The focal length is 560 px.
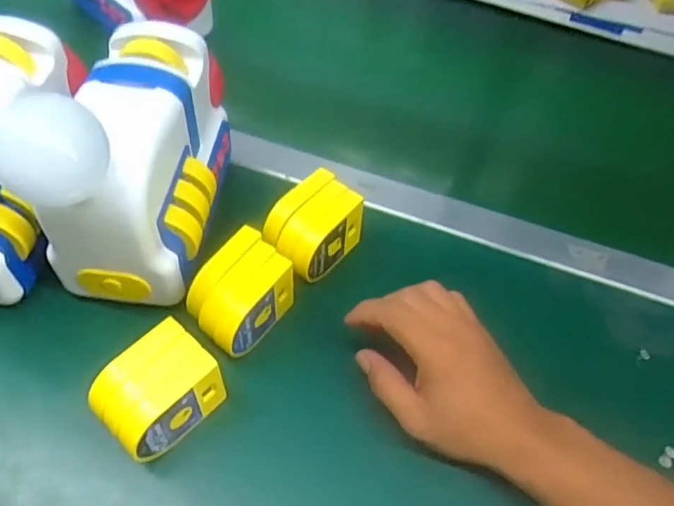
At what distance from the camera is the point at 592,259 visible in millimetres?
491

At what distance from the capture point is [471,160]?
192.6 cm

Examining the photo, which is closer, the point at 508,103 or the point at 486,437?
the point at 486,437

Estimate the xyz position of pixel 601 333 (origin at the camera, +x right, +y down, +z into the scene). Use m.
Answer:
(0.219, 0.066, 0.472)

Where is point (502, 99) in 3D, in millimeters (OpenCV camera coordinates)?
(477, -445, 1622)

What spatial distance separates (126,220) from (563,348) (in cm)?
37.0

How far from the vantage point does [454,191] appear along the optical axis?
2.092 m

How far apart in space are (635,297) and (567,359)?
76 mm

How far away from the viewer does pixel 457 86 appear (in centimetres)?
166.3

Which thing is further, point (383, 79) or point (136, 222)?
point (383, 79)

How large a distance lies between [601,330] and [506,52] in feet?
3.709

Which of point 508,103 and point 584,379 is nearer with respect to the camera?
point 584,379

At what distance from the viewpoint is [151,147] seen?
35.3 cm

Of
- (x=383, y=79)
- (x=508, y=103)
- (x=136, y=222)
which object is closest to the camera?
(x=136, y=222)

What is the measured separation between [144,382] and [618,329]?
376mm

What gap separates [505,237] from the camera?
1.644ft

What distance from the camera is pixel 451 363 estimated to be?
351 millimetres

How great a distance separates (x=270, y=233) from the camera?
44.1 cm

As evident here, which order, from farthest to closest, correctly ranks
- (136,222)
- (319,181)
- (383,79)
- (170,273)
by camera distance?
(383,79) → (319,181) → (170,273) → (136,222)

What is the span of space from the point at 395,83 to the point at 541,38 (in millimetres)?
550

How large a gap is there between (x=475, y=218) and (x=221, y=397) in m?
0.269

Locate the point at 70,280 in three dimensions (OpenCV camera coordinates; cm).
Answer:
(-20.0, 2.1, 41.4)

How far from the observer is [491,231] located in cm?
50.3
